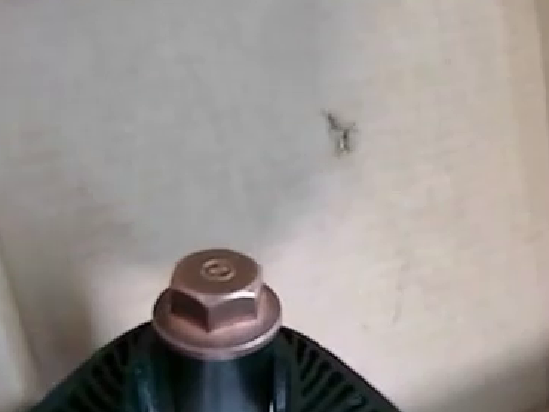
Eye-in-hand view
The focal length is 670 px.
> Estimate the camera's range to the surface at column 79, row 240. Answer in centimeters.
14.8 cm
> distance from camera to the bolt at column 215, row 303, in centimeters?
10.5 cm
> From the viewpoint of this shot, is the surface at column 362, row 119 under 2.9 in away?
nope
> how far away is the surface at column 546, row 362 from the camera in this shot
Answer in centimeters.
21.2 cm
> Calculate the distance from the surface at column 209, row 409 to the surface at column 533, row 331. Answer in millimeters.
131 mm
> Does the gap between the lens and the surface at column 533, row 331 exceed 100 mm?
yep
